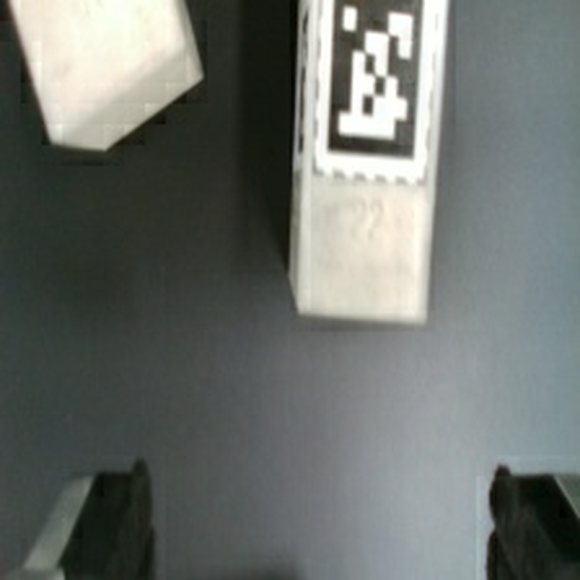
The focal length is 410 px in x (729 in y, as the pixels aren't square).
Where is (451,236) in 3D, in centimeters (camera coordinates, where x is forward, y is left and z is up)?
(12.5, -4.8, 0.8)

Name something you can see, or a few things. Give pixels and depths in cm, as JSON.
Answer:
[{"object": "tagged leg", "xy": [363, 156], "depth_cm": 9.1}]

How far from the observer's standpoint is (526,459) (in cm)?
13.3

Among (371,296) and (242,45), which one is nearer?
(371,296)

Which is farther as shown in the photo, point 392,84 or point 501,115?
point 501,115

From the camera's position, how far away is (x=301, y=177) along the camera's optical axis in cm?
9.2

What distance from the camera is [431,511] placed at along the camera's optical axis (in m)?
0.132

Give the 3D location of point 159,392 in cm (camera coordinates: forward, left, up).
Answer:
(12.2, 4.0, -1.8)

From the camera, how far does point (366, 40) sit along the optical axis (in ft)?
0.292

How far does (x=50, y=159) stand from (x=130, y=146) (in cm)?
2.2

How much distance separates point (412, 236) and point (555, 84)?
2.62 inches

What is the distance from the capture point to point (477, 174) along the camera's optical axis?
0.408ft

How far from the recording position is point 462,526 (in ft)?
0.436

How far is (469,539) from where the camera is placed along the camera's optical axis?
134 millimetres

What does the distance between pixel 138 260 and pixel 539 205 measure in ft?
0.398

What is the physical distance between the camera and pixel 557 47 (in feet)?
0.404

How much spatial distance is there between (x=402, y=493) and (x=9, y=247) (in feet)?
0.405

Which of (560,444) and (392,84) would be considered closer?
(392,84)
